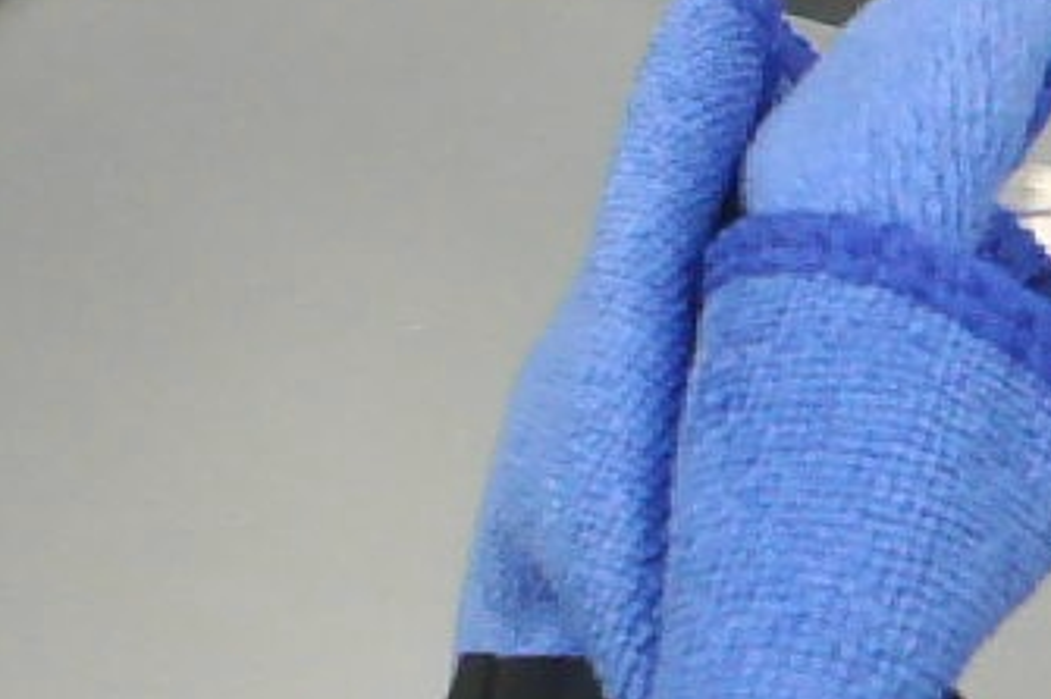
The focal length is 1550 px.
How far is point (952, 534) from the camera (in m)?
0.11
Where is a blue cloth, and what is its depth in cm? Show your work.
Position in the image: (917, 418)
Endpoints: (673, 505), (1050, 568)
Size in the image = sqrt((1050 - 673)^2 + (568 - 505)^2) = 382 px
Real size: about 2.8 cm
Distance from the camera = focal length * real size / size in the image = 1550 * 2.8 / 382 = 11.4 cm
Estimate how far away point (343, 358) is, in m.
1.39
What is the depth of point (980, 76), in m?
0.13
